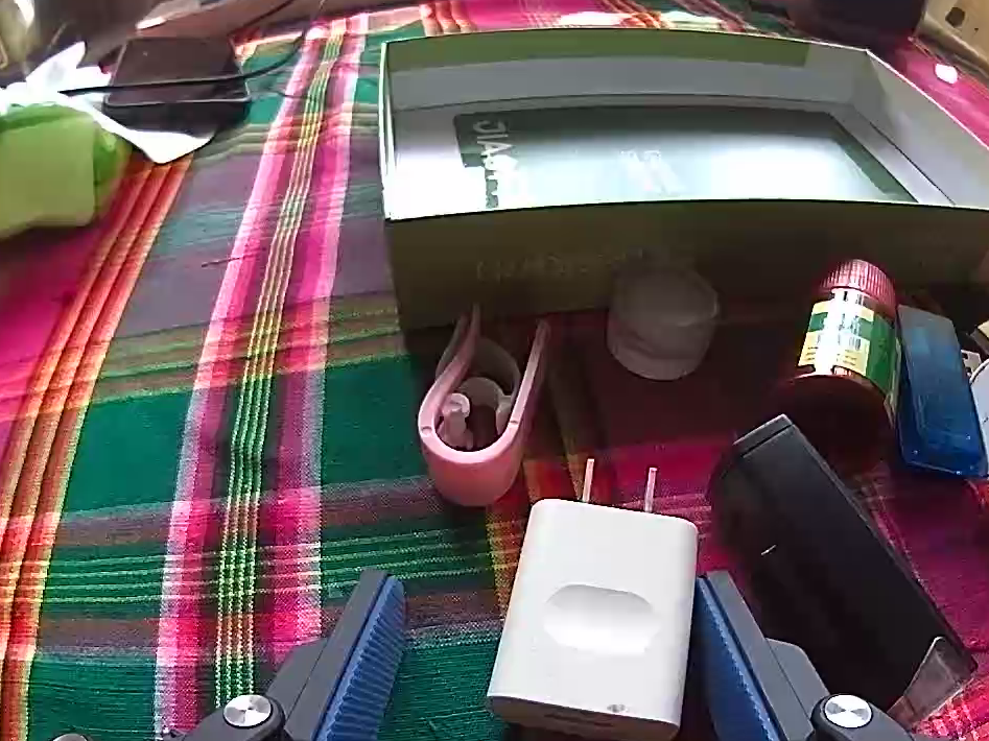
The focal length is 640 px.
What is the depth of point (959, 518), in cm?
13.8
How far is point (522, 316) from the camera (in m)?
0.171
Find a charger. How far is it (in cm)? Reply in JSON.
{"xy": [597, 619], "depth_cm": 10.3}
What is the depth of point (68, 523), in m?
0.130
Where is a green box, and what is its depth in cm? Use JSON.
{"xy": [702, 233], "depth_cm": 15.9}
